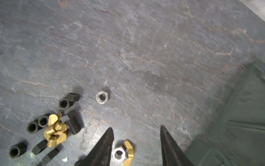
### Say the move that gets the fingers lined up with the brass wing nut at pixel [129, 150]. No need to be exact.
The offset is 2 centimetres to the left and 11 centimetres down.

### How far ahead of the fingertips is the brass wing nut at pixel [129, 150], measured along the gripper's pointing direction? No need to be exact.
The brass wing nut at pixel [129, 150]: 4 centimetres.

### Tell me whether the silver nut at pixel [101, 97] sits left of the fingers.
Yes

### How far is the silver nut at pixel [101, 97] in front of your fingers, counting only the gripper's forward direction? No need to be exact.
Close to 10 centimetres.

